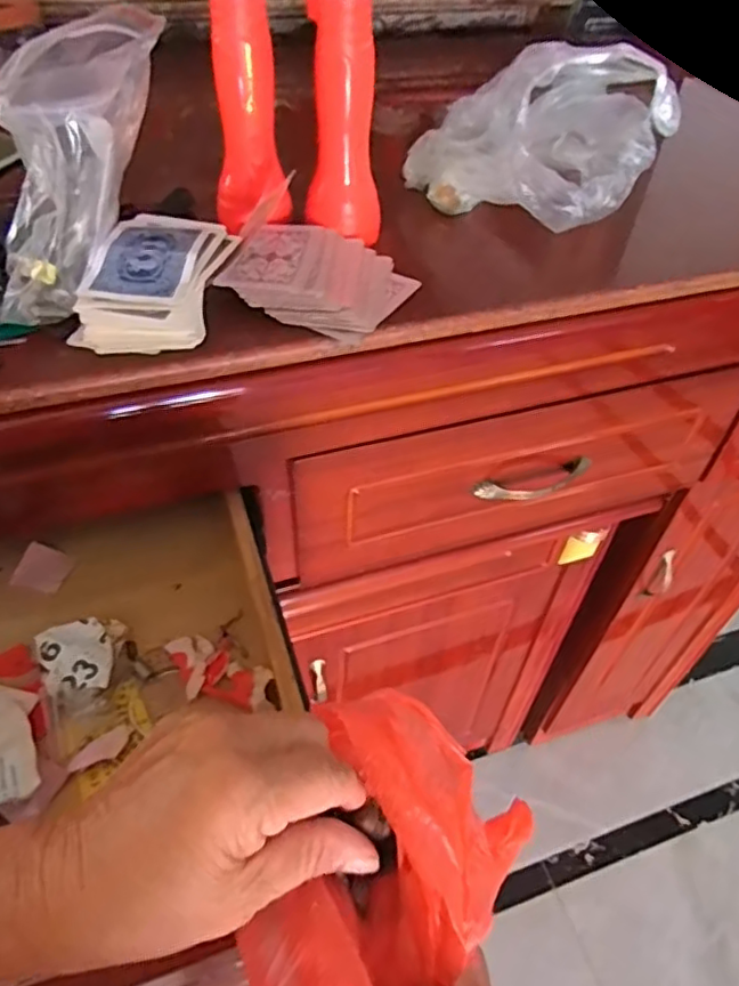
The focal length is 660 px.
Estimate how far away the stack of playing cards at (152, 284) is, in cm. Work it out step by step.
Endpoints: (68, 344), (238, 238)
True size ≈ 12.0 cm
Size in pixels = sqrt((238 - 68)^2 + (344 - 238)^2) = 200 px
Depth = focal length * true size / size in pixels = 660 * 12.0 / 200 = 39.6 cm
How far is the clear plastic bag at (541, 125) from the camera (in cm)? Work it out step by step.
Endpoints: (418, 137), (672, 136)
True size ≈ 17.4 cm
Size in pixels = sqrt((672 - 418)^2 + (137 - 136)^2) = 254 px
Depth = focal length * true size / size in pixels = 660 * 17.4 / 254 = 45.2 cm
